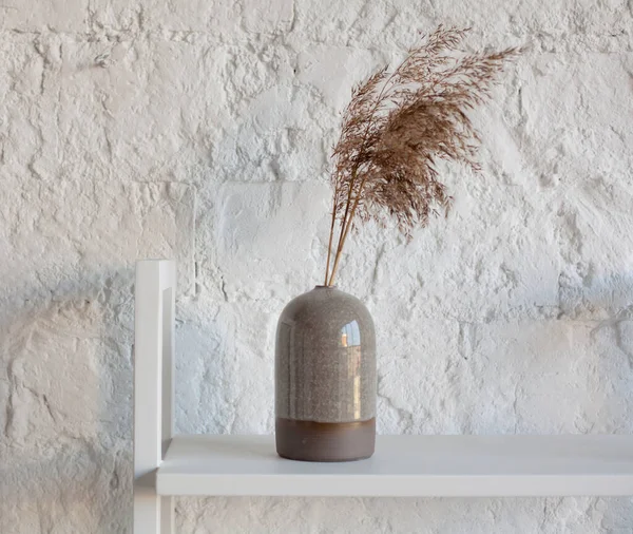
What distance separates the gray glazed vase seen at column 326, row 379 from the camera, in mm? Around 1467 millimeters.
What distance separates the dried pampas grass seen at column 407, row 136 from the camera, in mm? Around 1465 millimeters.
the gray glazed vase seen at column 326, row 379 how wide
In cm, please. Just about 11.2 centimeters.
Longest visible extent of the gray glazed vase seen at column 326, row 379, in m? I'd say 0.195 meters.
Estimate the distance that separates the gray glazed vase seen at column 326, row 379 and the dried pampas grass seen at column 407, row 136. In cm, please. About 28.7 centimeters.
